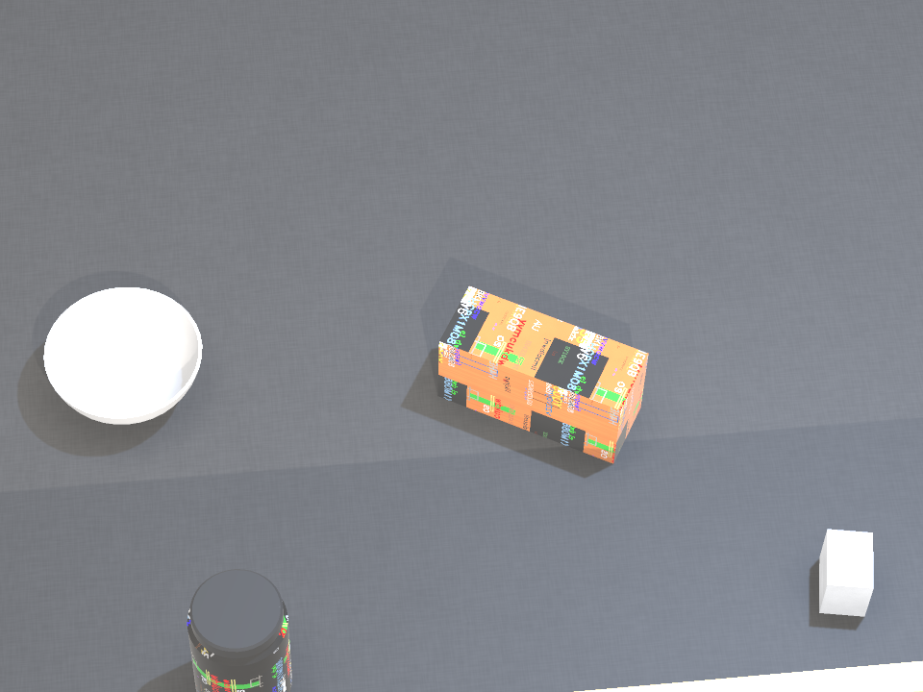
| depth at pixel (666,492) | 2.27 metres |
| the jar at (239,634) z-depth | 2.04 metres |
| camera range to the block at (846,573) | 2.17 metres |
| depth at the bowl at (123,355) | 2.33 metres |
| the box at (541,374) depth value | 2.23 metres |
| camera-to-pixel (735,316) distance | 2.37 metres |
